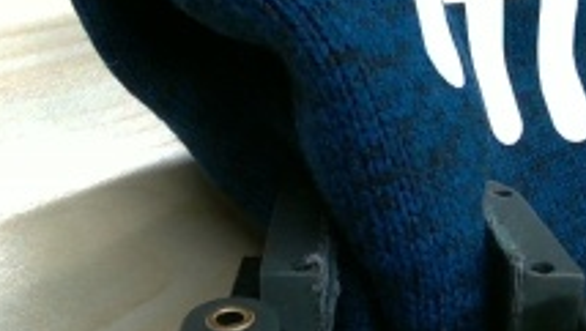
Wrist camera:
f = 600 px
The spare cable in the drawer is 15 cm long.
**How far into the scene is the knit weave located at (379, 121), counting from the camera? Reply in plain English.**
The knit weave located at (379, 121) has a depth from the camera of 3.0 in.

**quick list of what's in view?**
Blue knit fabric, gripper jaws, pale surface

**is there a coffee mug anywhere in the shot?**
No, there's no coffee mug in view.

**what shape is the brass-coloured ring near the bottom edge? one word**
Round

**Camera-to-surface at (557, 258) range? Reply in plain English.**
The range from the camera to the surface at (557, 258) is 2.9 in.

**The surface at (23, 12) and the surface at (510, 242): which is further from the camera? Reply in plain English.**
Comparing the surface at (510, 242) and the surface at (23, 12), the more distant object is the surface at (23, 12).

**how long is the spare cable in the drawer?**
The spare cable is 15 cm long.

